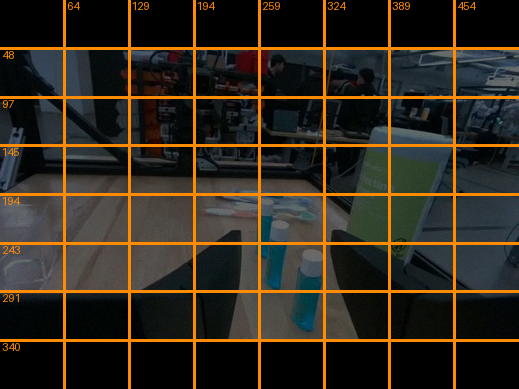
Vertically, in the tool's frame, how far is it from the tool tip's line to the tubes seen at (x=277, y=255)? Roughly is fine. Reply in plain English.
Go 13 cm down.
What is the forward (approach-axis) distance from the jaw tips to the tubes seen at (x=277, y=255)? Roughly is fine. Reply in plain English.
The tubes seen at (x=277, y=255) is 19 cm ahead.
